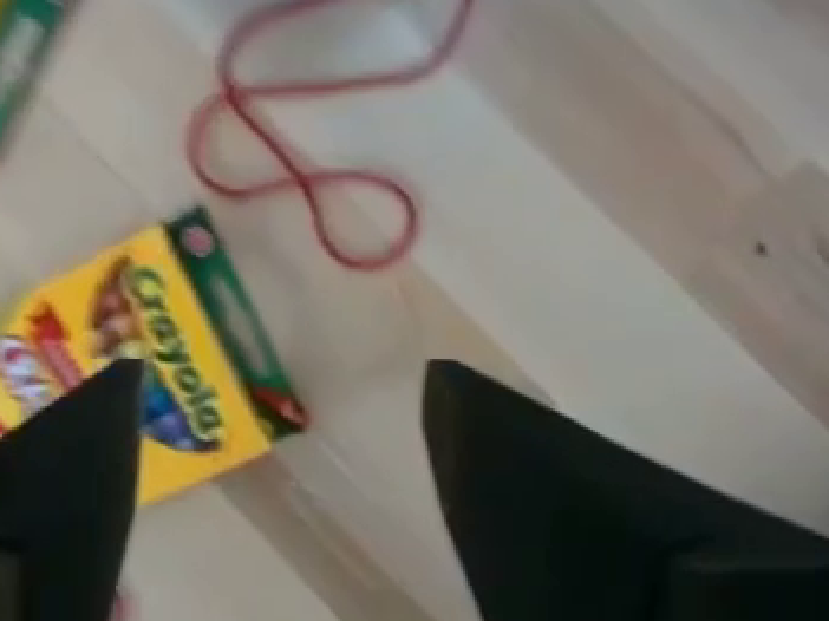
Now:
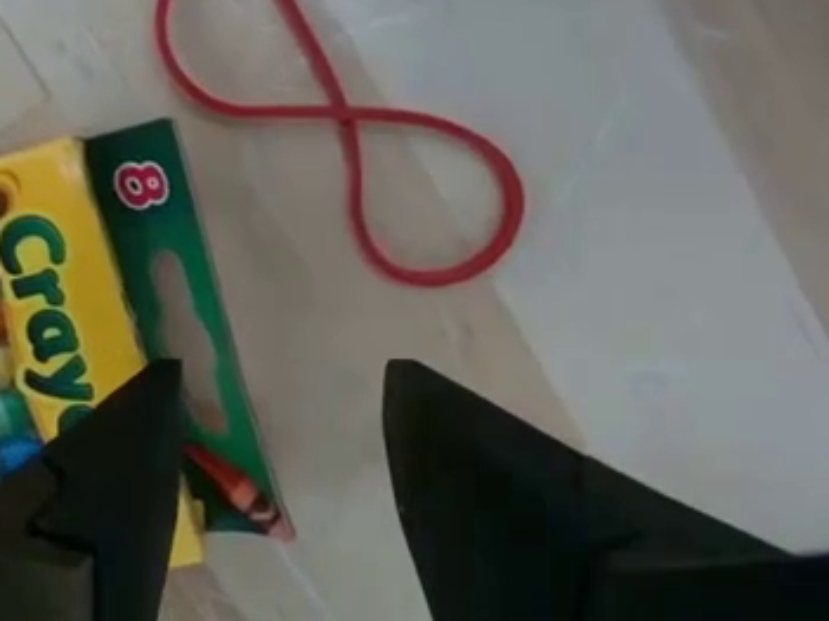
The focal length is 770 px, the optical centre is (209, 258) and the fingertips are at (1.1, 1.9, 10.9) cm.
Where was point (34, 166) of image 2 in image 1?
[141, 242]
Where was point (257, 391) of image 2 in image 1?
[282, 346]
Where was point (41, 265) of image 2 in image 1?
[153, 292]
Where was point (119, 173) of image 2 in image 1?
[185, 237]
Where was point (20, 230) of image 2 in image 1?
[139, 276]
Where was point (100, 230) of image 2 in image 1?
[180, 269]
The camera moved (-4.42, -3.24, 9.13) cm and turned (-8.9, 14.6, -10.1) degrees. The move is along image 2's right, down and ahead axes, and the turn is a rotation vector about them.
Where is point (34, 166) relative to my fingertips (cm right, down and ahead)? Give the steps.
Match in image 1: (141, 242)
Lens distortion: small
With the camera's turn undone = (141, 242) rotated by (8.9, -14.6, 10.1) degrees = (-53, 86)
Parallax in x = -53 - 34 = -87 px
Pixels from centre = -53 - 209 = -262 px
Depth = (focal length × move right - pixels from centre × move ahead) / parallax = (770 × (-4.42) - (-262) × 9.13) / (-87) = (-3403.4 - (-2392.06)) / (-87) = -1011.34 / (-87) = 11.6 cm
Right of the camera = (x - centre x) × depth / focal length = (34 - 209) × 11.6 / 770 = -2.6 cm
Down from the camera = (y - centre y) × depth / focal length = (166 - 258) × 11.6 / 770 = -1.4 cm
From the fingertips = (right, down, depth) - fingertips = (-2.6, -1.4, 11.6) - (1.1, 1.9, 10.9) = (-3.7, -3.3, 0.7) cm
Would the fingertips close on that exact spot? no
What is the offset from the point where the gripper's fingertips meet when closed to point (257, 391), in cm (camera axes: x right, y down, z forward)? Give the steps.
Match in image 1: (282, 346)
Lens distortion: small
With the camera's turn undone = (282, 346) rotated by (8.9, -14.6, 10.1) degrees = (79, 220)
Parallax in x = 79 - 257 = -178 px
Pixels from centre = 79 - 209 = -130 px
Depth = (focal length × move right - pixels from centre × move ahead) / parallax = (770 × (-4.42) - (-130) × 9.13) / (-178) = (-3403.4 - (-1186.9)) / (-178) = -2216.5 / (-178) = 12.5 cm
Right of the camera = (x - centre x) × depth / focal length = (257 - 209) × 12.5 / 770 = 0.8 cm
Down from the camera = (y - centre y) × depth / focal length = (391 - 258) × 12.5 / 770 = 2.2 cm
From the fingertips = (right, down, depth) - fingertips = (0.8, 2.2, 12.5) - (1.1, 1.9, 10.9) = (-0.3, 0.3, 1.6) cm
Would the fingertips close on that exact spot? maybe
